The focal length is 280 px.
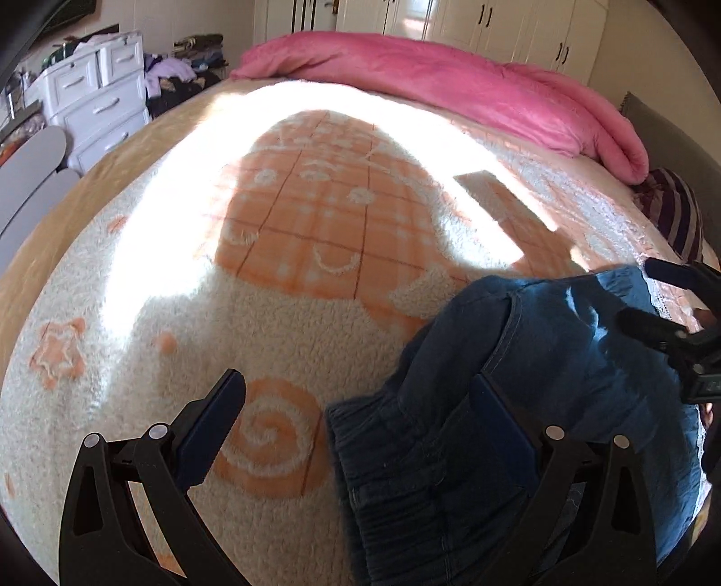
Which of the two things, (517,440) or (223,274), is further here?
(223,274)

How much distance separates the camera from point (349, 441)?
0.365 feet

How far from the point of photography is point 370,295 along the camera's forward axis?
0.550 feet

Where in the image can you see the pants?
(563, 383)

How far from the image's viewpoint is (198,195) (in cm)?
20.6

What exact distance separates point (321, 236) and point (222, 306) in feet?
0.275

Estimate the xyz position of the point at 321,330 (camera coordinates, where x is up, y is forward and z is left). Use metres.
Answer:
(-0.018, 0.149, 0.020)

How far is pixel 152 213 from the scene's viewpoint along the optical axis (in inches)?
7.31

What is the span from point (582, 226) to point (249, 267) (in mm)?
418

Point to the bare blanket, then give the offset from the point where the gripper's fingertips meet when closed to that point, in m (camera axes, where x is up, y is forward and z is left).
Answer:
(271,325), offset (0.019, 0.016, 0.048)

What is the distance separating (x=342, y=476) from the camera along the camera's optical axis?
10.6cm

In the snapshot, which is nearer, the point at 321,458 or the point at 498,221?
the point at 321,458

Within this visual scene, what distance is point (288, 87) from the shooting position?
0.390 metres

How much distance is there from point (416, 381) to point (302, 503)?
0.079 metres

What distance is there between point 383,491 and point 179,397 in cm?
10.8

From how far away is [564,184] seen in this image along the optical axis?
37.9 centimetres

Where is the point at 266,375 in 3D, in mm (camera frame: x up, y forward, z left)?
(-39, 130, 46)

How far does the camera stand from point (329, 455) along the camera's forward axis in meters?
0.111

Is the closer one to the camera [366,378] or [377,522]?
[377,522]
